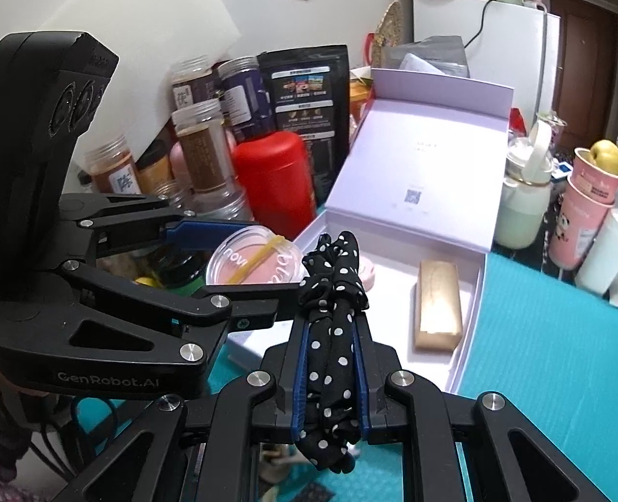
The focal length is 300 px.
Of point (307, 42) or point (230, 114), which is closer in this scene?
point (230, 114)

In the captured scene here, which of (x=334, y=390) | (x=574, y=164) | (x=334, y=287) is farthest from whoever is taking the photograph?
(x=574, y=164)

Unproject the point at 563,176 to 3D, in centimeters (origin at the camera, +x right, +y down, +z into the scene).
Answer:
(50.4, -14.6, 42.0)

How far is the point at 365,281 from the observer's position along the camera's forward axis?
0.34 metres

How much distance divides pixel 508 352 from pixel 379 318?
15.5 centimetres

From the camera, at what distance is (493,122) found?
1.142 feet

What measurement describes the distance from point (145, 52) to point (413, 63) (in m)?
0.49

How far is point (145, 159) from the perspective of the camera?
0.35 meters

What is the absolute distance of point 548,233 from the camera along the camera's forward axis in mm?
405

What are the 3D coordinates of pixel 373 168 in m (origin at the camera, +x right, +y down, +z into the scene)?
(0.088, -0.113, 0.393)

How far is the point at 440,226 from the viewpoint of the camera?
332mm

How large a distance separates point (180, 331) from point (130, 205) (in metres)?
0.09

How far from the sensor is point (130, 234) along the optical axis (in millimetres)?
136

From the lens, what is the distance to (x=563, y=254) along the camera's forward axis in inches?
12.83

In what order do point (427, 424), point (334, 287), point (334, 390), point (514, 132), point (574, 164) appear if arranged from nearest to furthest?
point (427, 424) < point (334, 390) < point (334, 287) < point (574, 164) < point (514, 132)

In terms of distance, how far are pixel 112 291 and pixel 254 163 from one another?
0.29 m

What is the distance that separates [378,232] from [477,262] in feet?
0.43

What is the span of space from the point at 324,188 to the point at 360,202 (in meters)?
0.12

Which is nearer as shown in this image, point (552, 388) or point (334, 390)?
point (334, 390)

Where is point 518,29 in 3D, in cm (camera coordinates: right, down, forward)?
(62.8, -68.0, 55.1)

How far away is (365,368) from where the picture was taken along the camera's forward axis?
82 mm

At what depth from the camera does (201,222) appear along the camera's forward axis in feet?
0.52

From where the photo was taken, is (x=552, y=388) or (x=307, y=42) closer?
(x=552, y=388)
